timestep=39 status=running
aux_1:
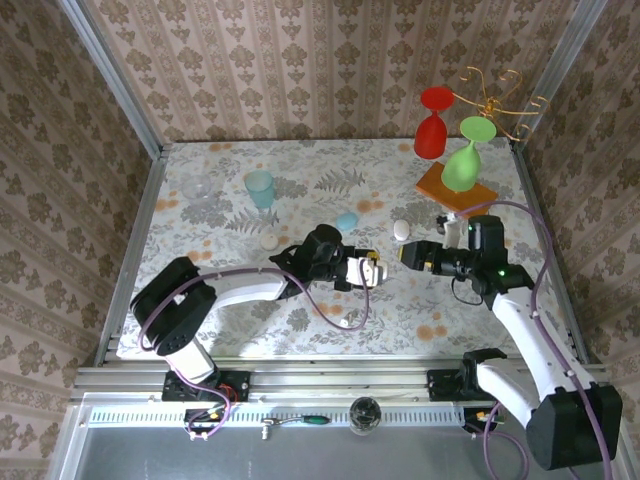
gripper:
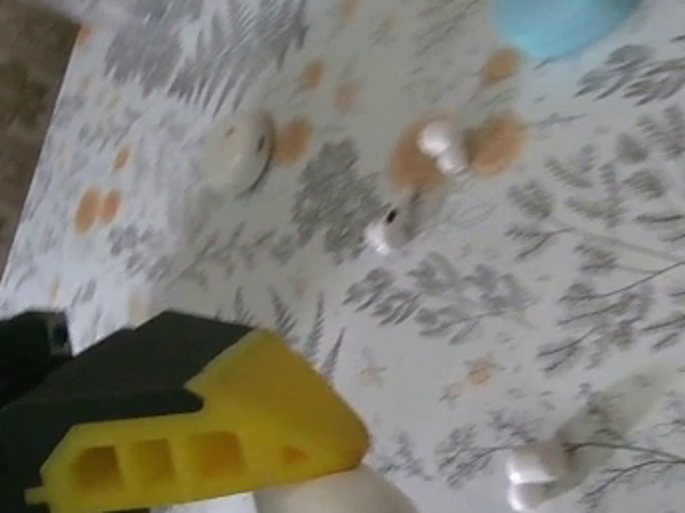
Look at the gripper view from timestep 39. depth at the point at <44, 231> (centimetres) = 69.0
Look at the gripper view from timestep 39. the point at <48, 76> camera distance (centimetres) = 83.6
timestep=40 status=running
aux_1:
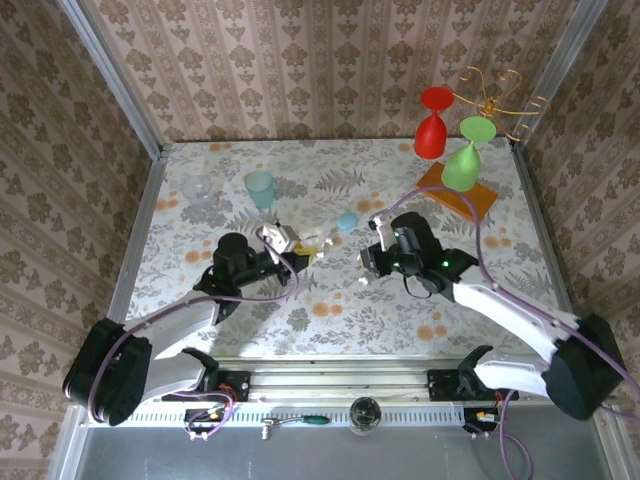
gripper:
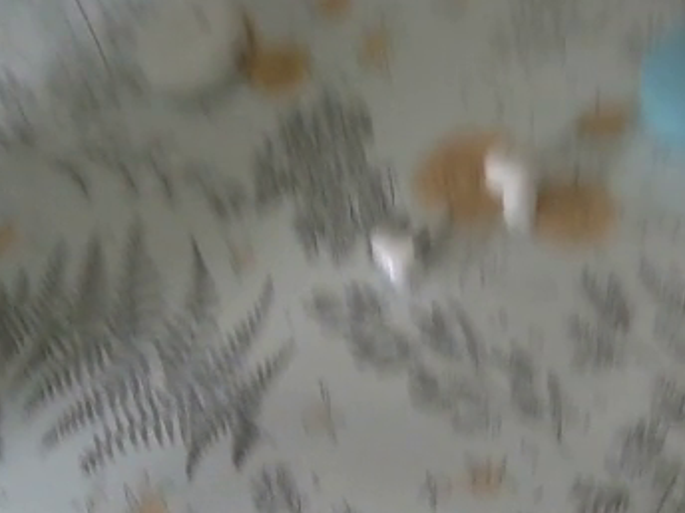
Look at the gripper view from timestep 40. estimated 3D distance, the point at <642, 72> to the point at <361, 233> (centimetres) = 11.5
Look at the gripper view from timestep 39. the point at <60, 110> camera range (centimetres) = 74.6
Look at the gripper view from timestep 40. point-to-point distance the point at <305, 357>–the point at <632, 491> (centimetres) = 12.1
